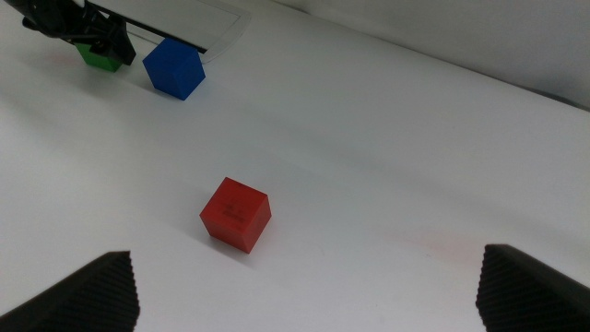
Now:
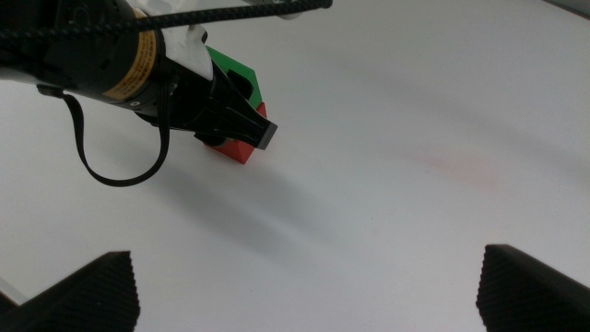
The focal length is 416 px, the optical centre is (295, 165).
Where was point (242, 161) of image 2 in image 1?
[247, 251]
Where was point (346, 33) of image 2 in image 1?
[342, 124]
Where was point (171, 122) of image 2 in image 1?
moved
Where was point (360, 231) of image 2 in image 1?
[368, 320]
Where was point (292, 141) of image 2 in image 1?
[296, 229]
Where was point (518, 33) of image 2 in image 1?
[503, 118]
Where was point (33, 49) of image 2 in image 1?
moved
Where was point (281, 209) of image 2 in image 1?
[287, 299]
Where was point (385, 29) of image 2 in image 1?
[379, 119]
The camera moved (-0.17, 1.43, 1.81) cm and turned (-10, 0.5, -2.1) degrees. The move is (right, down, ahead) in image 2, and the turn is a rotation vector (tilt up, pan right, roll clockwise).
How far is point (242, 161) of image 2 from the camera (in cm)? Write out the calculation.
Match in image 1: (247, 251)
Lens distortion: small
Corrected for the turn = (247, 251) rotated by (10, -0.5, 2.1) degrees = (243, 175)
Shift in y = 175 - 161 = 14 px
Pixels from centre = 175 - 165 = 10 px
Depth = (focal length * move down - pixels from centre * move ahead) / shift = (416 * 1.43 - 10 * 1.81) / 14 = (594.88 - 18.1) / 14 = 576.78 / 14 = 41.2 cm
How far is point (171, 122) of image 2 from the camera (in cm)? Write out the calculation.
Match in image 1: it moved, so can't triangulate
Depth: about 28.4 cm
